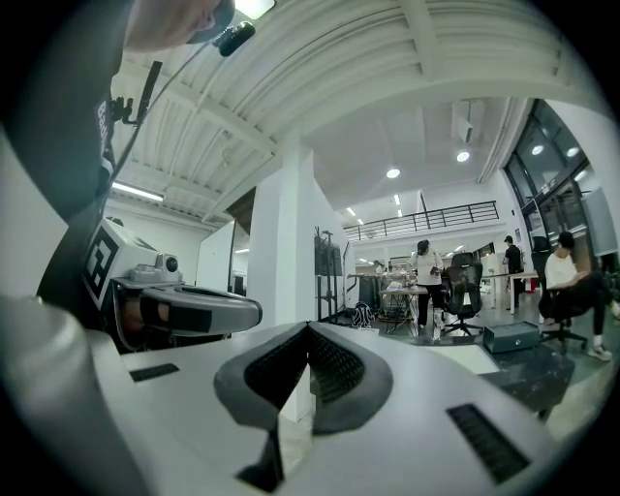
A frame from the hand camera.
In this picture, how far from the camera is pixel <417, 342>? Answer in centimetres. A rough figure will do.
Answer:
around 58 centimetres
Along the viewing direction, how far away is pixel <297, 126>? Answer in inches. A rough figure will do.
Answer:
around 52 inches
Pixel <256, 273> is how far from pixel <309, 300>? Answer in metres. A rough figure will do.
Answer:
around 0.89 metres
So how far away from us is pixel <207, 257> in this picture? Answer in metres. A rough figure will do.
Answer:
around 1.45 metres
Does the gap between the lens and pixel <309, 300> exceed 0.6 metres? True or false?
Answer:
true
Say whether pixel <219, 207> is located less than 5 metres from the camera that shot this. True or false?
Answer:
true
